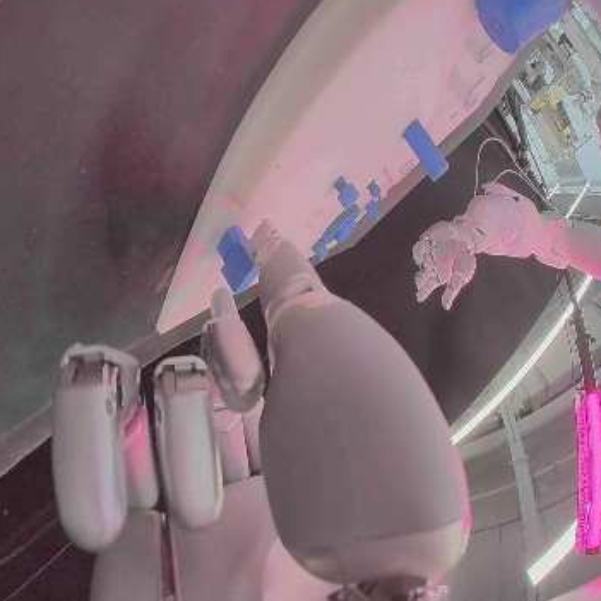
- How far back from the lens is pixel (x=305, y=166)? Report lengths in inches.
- approximately 4.1 in
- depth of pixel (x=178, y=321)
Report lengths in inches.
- approximately 6.7 in
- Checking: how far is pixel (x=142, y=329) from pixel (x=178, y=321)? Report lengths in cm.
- approximately 3.2 cm
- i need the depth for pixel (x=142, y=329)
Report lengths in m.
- approximately 0.143 m
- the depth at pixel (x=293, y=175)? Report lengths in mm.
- approximately 102 mm
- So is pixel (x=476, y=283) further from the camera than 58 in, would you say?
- no
